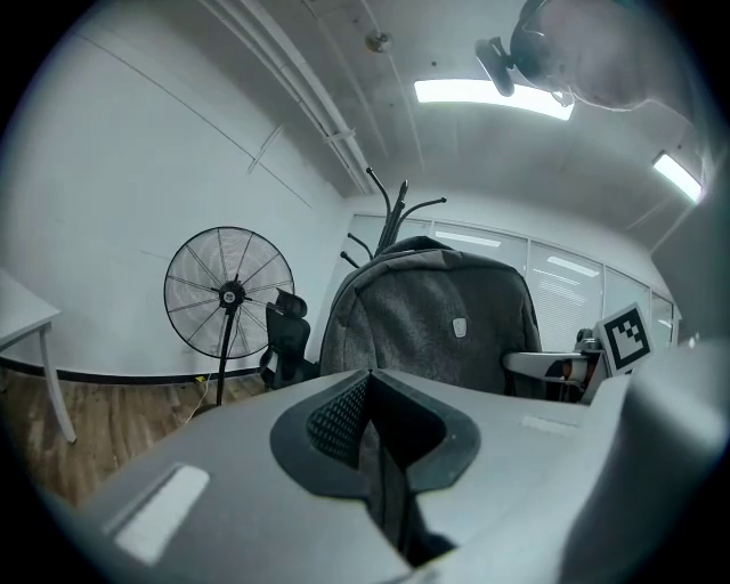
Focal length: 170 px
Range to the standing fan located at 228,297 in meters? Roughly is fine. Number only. 0.8
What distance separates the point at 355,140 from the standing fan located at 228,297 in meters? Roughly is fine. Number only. 1.7
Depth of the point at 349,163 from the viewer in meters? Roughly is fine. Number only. 1.7
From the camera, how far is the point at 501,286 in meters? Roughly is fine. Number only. 0.2
